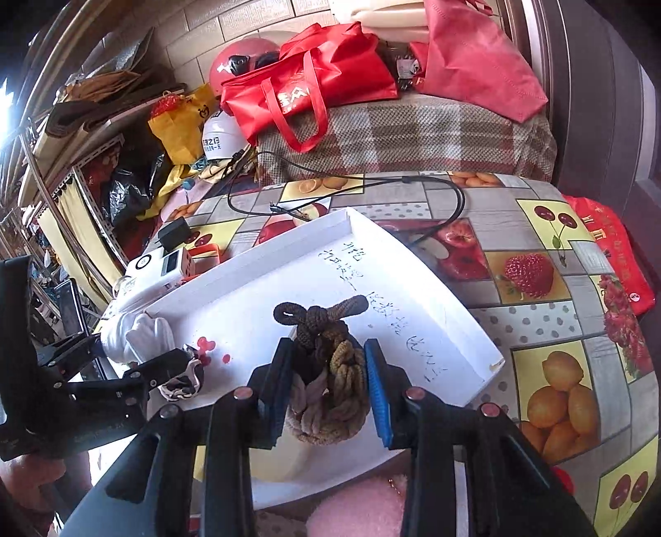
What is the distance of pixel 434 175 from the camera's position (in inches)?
16.21

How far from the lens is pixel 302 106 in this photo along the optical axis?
0.445 meters

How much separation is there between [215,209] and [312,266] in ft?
1.065

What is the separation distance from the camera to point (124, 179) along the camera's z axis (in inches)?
26.81

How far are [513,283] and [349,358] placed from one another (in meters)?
0.230

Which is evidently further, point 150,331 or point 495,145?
point 495,145

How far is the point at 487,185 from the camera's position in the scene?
36.1 centimetres

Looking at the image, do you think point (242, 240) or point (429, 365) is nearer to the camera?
point (429, 365)

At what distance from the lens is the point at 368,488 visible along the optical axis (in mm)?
121

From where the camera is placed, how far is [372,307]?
0.824 ft

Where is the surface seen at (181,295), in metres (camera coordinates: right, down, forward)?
(-0.181, 0.019, 0.280)

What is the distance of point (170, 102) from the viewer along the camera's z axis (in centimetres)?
53.3

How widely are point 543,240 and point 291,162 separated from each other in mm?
574

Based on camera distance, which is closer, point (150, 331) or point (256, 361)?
point (150, 331)

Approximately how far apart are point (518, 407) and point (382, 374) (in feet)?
0.557

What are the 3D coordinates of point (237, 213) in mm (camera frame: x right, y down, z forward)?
(-176, -130, 467)

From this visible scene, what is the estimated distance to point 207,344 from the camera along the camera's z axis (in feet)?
0.854

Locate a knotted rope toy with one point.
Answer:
[326,372]
